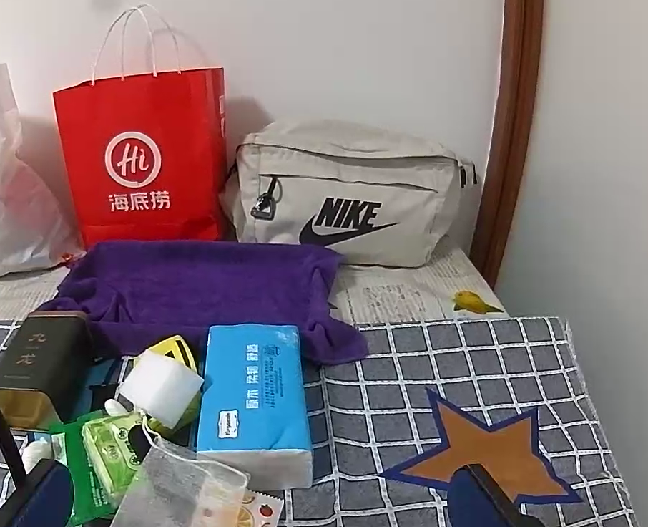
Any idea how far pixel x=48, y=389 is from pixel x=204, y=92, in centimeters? ~41.7 cm.
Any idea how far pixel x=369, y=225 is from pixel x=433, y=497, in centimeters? ~39.7 cm.
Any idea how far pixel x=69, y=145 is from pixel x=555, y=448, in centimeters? ~72.4 cm.
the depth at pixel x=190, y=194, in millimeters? ~606 mm.
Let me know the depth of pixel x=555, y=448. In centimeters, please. ~37.3 cm.
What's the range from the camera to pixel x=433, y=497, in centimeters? ~32.2 cm.
